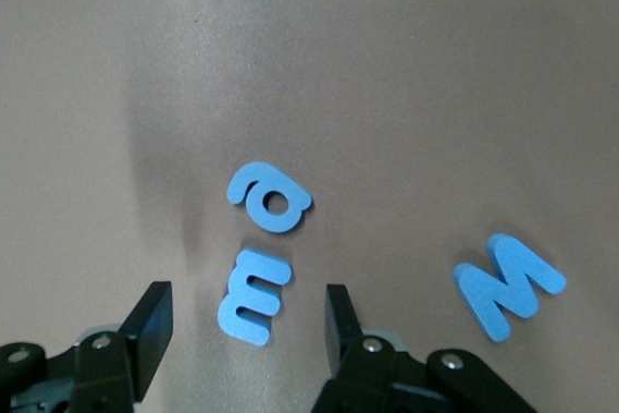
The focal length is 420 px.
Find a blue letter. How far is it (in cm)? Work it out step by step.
Pixel: (260, 179)
Endpoints: (236, 173), (299, 220)
Span in pixels = sqrt((299 - 236)^2 + (220 - 173)^2) = 79 px
Physical span ≈ 3.3 cm
Depth = focal length * physical span / span in pixels = 420 * 3.3 / 79 = 17.5 cm
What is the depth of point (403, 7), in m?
0.184
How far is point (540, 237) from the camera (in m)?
0.178
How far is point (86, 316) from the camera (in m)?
0.187
